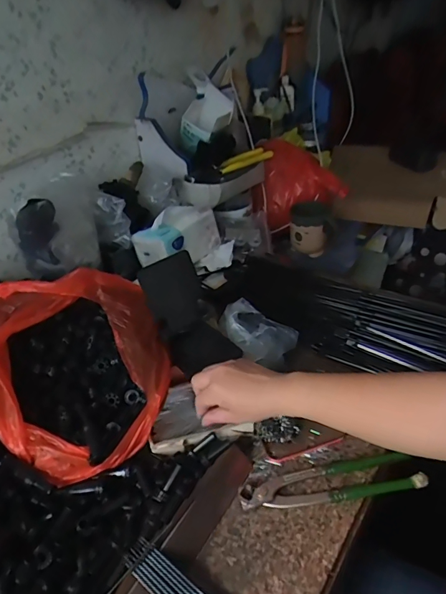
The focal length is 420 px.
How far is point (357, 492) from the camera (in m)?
0.450
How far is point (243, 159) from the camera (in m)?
0.883
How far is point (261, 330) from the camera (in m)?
0.596
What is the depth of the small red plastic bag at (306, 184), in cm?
96.9
